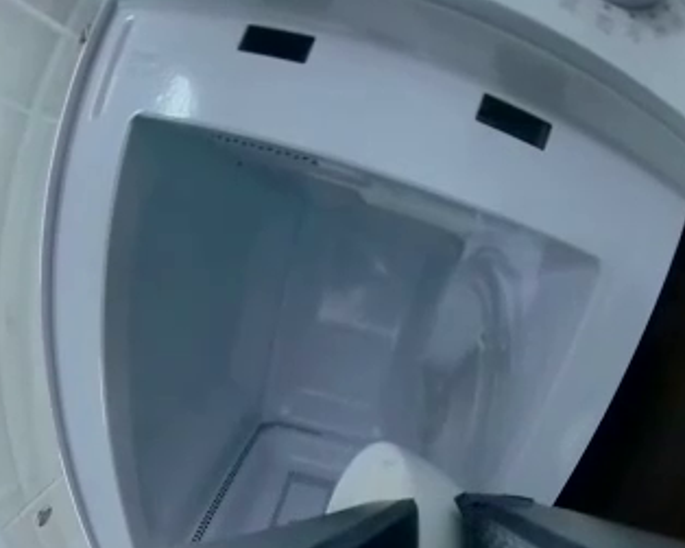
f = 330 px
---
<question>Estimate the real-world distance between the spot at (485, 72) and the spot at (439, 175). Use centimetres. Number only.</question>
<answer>3.5</answer>
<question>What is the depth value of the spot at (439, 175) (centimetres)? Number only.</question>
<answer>9.8</answer>
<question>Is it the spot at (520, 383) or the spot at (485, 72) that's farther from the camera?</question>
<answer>spot at (520, 383)</answer>
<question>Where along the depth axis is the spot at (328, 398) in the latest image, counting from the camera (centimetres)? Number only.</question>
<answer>41.4</answer>
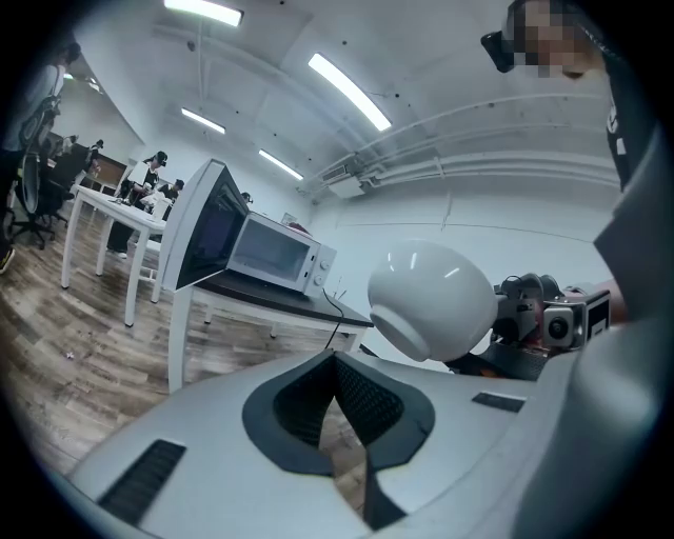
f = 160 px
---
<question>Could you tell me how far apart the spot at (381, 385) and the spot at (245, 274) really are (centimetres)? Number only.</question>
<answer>65.1</answer>
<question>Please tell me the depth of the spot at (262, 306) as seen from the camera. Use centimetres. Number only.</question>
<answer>46.9</answer>
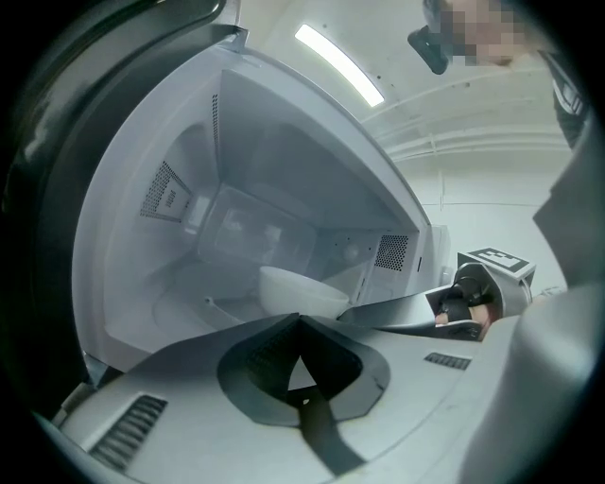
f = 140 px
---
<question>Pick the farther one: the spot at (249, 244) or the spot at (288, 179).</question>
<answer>spot at (249, 244)</answer>
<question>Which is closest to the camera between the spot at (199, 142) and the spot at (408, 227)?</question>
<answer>spot at (199, 142)</answer>
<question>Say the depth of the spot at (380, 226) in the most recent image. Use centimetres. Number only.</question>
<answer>21.9</answer>
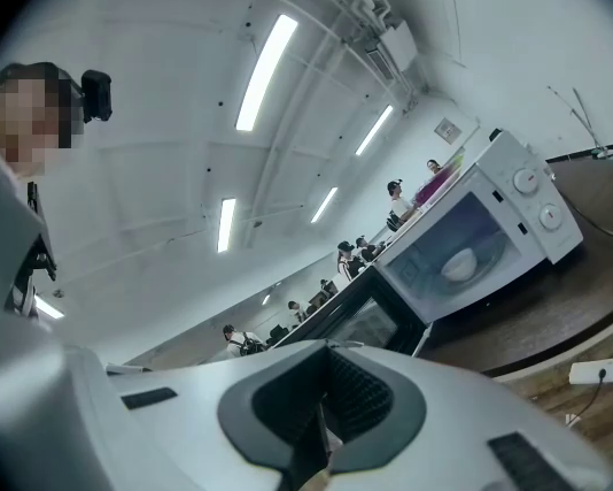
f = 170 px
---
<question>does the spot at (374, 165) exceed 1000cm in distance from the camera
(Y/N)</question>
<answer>N.</answer>
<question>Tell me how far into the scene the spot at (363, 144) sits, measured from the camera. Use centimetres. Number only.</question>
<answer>327.8</answer>
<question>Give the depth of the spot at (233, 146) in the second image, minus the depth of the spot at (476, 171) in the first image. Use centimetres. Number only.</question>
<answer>313.9</answer>
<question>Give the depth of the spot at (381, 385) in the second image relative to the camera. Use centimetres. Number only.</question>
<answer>6.1</answer>
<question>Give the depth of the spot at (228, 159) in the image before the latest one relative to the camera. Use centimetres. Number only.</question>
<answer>17.5</answer>
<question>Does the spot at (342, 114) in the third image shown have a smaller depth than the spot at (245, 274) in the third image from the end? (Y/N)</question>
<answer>Y.</answer>
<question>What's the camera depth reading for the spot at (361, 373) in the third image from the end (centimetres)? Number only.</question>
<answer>7.3</answer>
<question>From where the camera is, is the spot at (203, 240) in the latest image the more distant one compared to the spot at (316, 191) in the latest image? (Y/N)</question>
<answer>N.</answer>
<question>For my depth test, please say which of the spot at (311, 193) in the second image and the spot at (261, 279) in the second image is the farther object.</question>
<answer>spot at (311, 193) in the second image</answer>
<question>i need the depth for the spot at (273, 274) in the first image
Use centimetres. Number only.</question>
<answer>33.8</answer>
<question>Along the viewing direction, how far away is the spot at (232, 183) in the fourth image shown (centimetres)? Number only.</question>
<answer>310.7</answer>
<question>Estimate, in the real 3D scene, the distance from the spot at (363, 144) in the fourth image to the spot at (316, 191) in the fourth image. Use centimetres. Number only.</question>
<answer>171.8</answer>
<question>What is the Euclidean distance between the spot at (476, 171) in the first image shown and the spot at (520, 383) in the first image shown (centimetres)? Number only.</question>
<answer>9.3</answer>
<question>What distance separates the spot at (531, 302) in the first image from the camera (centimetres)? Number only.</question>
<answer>13.1</answer>
